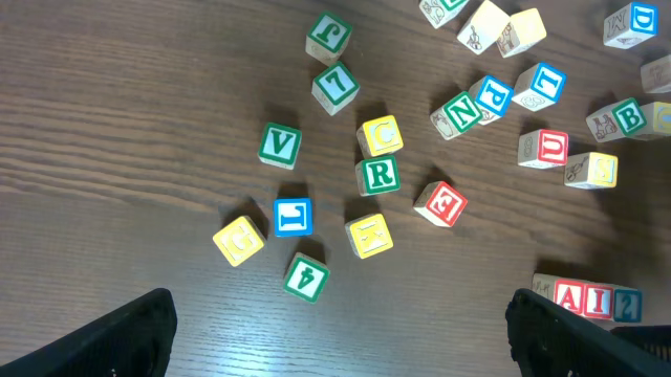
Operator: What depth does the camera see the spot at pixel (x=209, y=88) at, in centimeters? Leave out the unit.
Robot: 30.6
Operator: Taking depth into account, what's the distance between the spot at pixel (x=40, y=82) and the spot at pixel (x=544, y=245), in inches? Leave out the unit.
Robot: 19.2
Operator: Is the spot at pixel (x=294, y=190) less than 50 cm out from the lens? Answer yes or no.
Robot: yes
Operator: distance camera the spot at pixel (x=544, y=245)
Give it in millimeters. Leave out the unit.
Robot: 337
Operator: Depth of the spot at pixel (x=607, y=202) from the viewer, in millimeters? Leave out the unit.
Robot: 349
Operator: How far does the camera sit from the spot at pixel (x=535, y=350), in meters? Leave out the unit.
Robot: 0.079
